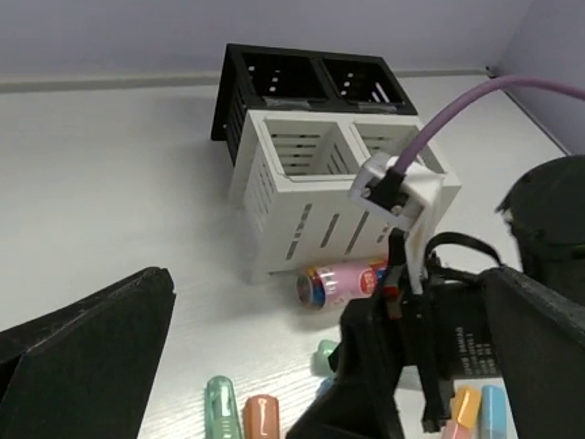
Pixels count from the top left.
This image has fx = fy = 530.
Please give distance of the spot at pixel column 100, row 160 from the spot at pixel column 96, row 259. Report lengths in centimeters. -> 13.1 centimeters
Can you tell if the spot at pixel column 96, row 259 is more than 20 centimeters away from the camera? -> yes
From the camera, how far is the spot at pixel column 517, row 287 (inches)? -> 4.7 inches
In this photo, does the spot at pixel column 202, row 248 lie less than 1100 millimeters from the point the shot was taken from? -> yes
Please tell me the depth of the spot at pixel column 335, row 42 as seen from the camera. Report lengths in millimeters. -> 816 millimeters
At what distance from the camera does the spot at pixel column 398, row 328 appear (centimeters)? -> 27.8 centimeters
